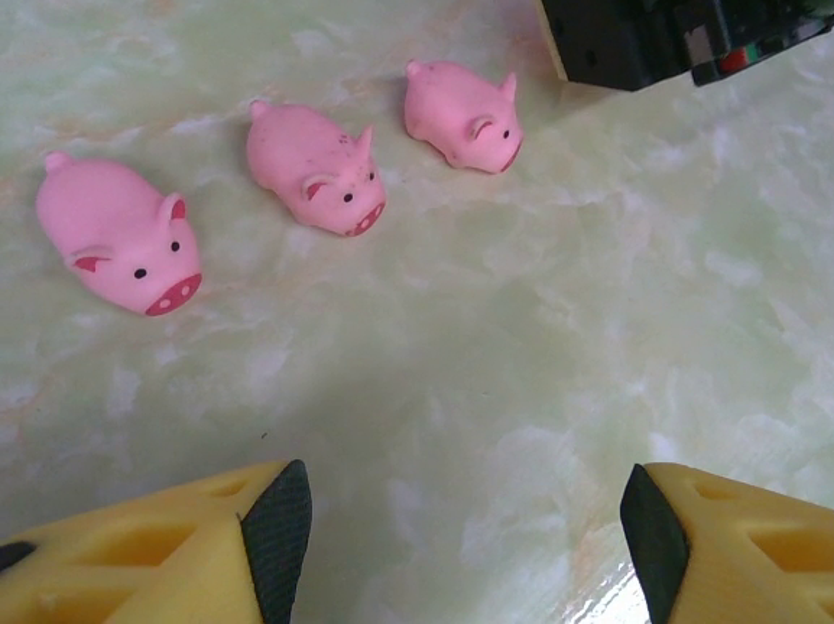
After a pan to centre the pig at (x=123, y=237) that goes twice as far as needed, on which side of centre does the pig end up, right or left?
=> right
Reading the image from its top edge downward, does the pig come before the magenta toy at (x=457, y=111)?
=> no
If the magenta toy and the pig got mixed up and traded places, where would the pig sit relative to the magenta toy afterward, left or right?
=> right
